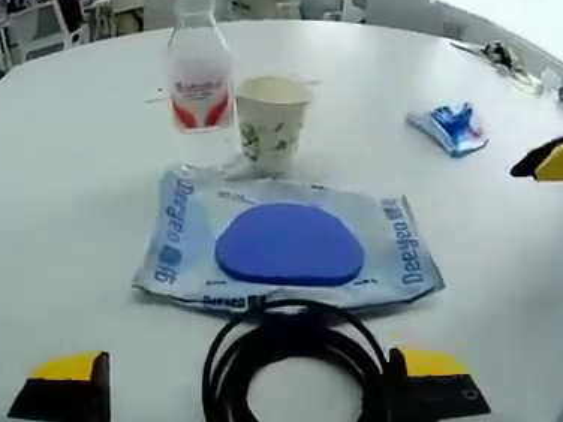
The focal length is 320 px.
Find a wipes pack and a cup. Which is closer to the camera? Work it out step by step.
Wipes pack: at (288, 252), depth ≈ 22.8 cm
Cup: at (271, 123), depth ≈ 26.7 cm
Comparison: 22.8 < 26.7
Closer: wipes pack
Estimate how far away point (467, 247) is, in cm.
24.7
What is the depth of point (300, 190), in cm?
27.1
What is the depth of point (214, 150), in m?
0.34
